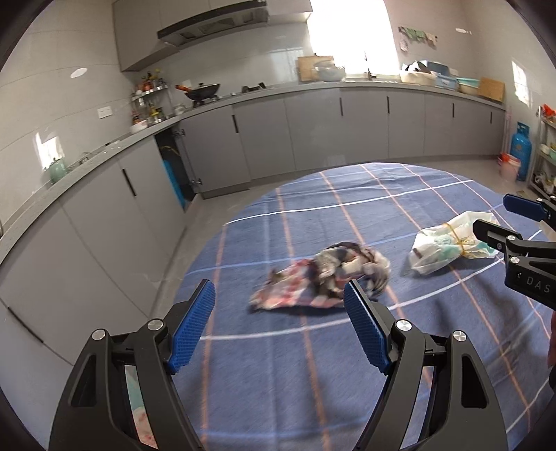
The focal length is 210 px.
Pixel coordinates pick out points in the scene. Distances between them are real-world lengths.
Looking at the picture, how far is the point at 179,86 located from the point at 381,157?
178.4 centimetres

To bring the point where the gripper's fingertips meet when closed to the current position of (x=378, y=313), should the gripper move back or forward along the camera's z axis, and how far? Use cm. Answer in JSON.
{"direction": "back", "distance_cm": 5.1}

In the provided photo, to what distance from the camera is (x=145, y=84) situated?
56.21 inches

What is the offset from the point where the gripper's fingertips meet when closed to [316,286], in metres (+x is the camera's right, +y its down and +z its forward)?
(0.039, 0.024, 0.077)

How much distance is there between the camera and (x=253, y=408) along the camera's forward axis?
0.119 metres

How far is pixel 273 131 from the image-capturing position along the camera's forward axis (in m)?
1.536

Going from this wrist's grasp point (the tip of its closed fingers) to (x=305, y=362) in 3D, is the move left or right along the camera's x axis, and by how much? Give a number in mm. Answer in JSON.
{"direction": "right", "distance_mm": 22}

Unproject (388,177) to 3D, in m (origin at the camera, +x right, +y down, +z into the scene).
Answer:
(0.205, -0.094, 0.356)

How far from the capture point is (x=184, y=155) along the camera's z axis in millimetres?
1578

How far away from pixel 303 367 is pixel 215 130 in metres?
1.672

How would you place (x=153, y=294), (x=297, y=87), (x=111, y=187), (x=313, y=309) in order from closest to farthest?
(x=313, y=309) → (x=111, y=187) → (x=153, y=294) → (x=297, y=87)

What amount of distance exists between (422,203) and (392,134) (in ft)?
5.503

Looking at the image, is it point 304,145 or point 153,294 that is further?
point 304,145

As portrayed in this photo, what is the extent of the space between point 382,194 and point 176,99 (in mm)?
2241

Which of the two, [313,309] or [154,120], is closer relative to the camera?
[313,309]

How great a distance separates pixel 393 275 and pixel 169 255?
47.70 inches

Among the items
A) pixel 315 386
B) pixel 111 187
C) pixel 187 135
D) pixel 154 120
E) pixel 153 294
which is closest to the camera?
pixel 315 386

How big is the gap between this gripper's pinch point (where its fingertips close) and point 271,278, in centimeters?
9.1

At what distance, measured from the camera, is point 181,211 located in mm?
1377

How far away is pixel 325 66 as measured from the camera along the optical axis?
1.325m

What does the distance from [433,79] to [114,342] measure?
239.6cm

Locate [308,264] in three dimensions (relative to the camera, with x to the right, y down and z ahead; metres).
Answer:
(0.033, 0.041, 0.235)

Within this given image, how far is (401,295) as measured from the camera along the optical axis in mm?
181

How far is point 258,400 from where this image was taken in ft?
0.410

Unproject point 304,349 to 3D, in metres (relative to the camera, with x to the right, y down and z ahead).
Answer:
(0.022, 0.102, 0.160)

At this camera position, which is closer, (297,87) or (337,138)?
(297,87)

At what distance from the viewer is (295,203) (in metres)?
0.338
